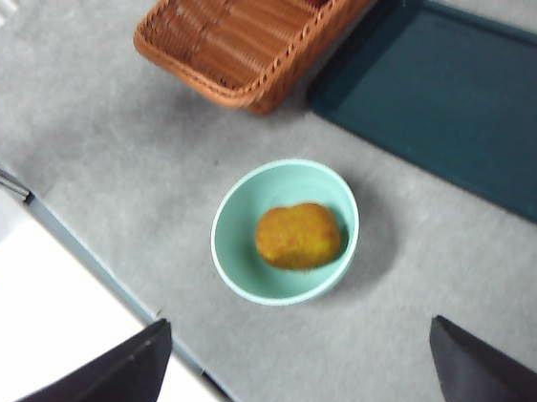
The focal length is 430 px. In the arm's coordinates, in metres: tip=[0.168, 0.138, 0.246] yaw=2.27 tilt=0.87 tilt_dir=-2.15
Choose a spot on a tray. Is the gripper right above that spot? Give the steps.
Tray: at (465, 100)
Spot straight below the gripper: (397, 398)
Error right in the picture ~ 0.083 m
Error up in the picture ~ 0.246 m
Picture right, in the arm's axes = (cos(yaw), sin(yaw)) = (cos(2.27), sin(2.27)) = (-0.644, 0.765)
Picture up, in the arm's axes = (-sin(yaw), cos(yaw)) = (-0.765, -0.644)
Move = error right * picture right + error up * picture up = 0.083 * (-0.644, 0.765) + 0.246 * (-0.765, -0.644) = (-0.242, -0.095) m
New position = tip + move = (0.168, 0.138) + (-0.242, -0.095) = (-0.074, 0.043) m
Length of the move = sqrt((-0.242)**2 + (-0.095)**2) = 0.260 m
Lined up (within 0.02 m)? 0.260 >= 0.02, so no
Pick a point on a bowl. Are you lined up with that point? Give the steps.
Bowl: at (286, 285)
Spot straight below the gripper: (397, 398)
Error right in the picture ~ -0.082 m
Error up in the picture ~ 0.087 m
Picture right, in the arm's axes = (cos(yaw), sin(yaw)) = (cos(2.27), sin(2.27)) = (-0.644, 0.765)
Picture up, in the arm's axes = (-sin(yaw), cos(yaw)) = (-0.765, -0.644)
Move = error right * picture right + error up * picture up = -0.082 * (-0.644, 0.765) + 0.087 * (-0.765, -0.644) = (-0.014, -0.119) m
New position = tip + move = (0.168, 0.138) + (-0.014, -0.119) = (0.154, 0.019) m
Length of the move = sqrt((-0.014)**2 + (-0.119)**2) = 0.120 m
Lined up (within 0.02 m)? 0.120 >= 0.02, so no
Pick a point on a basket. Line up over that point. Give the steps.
Basket: at (241, 43)
Spot straight below the gripper: (397, 398)
Error right in the picture ~ -0.137 m
Error up in the picture ~ 0.371 m
Picture right, in the arm's axes = (cos(yaw), sin(yaw)) = (cos(2.27), sin(2.27)) = (-0.644, 0.765)
Picture up, in the arm's axes = (-sin(yaw), cos(yaw)) = (-0.765, -0.644)
Move = error right * picture right + error up * picture up = -0.137 * (-0.644, 0.765) + 0.371 * (-0.765, -0.644) = (-0.196, -0.344) m
New position = tip + move = (0.168, 0.138) + (-0.196, -0.344) = (-0.028, -0.206) m
Length of the move = sqrt((-0.196)**2 + (-0.344)**2) = 0.396 m
Lined up already (within 0.02 m)? 0.396 >= 0.02, so no
